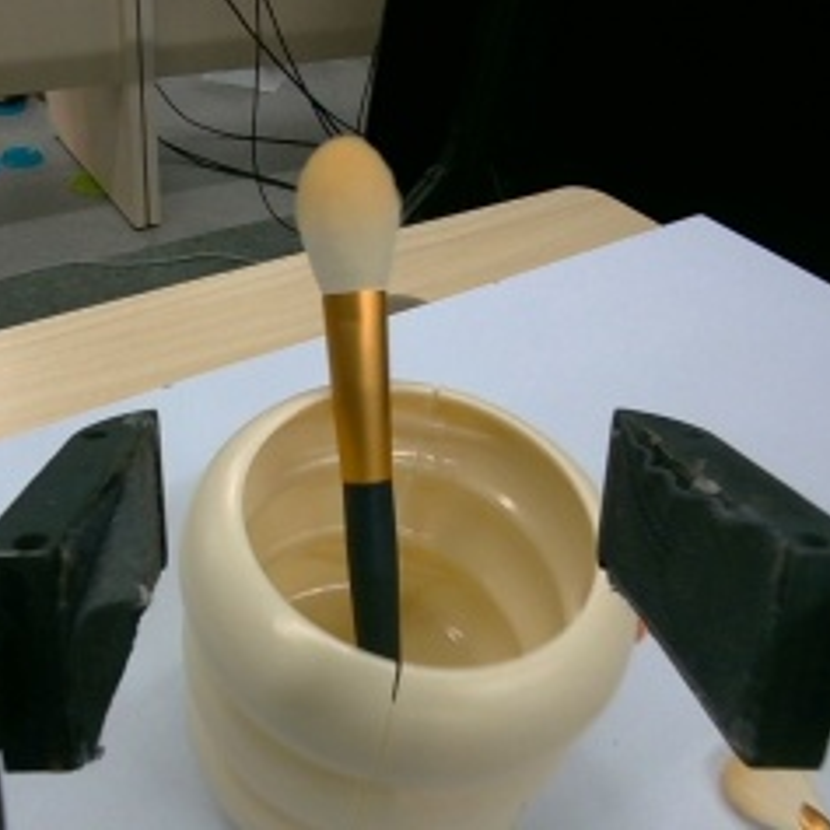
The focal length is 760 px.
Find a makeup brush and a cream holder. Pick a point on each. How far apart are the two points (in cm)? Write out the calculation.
Makeup brush: at (348, 208), depth ≈ 17.7 cm
Cream holder: at (334, 754), depth ≈ 14.9 cm
Difference in the image plane ≈ 11.4 cm
Depth difference = 17.7 - 14.9 = 2.8 cm
Straight-line distance = sqrt(difference in the image plane^2 + depth difference^2) = sqrt(11.4^2 + 2.8^2) = 11.7 cm
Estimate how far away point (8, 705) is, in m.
0.074
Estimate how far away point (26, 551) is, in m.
0.072
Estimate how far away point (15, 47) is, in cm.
136.4
